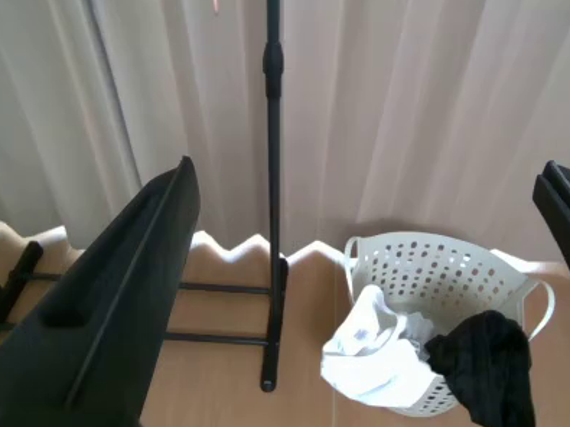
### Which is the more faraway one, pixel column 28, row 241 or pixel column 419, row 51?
pixel column 28, row 241

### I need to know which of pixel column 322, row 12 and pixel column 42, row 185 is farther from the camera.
pixel column 42, row 185

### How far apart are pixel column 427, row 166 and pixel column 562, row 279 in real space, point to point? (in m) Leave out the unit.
0.70

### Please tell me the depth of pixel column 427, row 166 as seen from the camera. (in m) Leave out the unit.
1.21

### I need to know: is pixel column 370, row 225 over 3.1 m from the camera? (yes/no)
no

